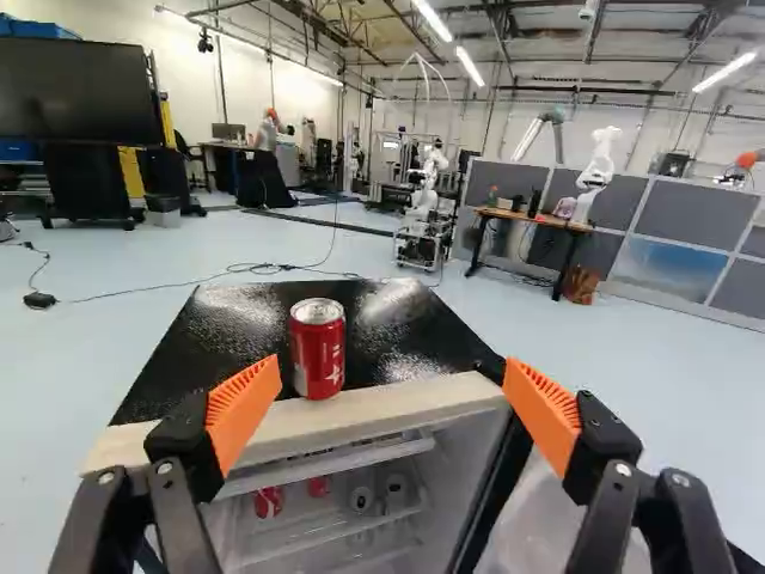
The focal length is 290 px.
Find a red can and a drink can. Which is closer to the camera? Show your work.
Red can: at (317, 319), depth ~ 28.7 cm
Drink can: at (267, 499), depth ~ 55.2 cm
Compare the depths: 28.7 < 55.2
Closer to the camera: red can
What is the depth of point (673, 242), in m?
2.71
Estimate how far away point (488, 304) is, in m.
2.60
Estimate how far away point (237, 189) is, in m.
5.36
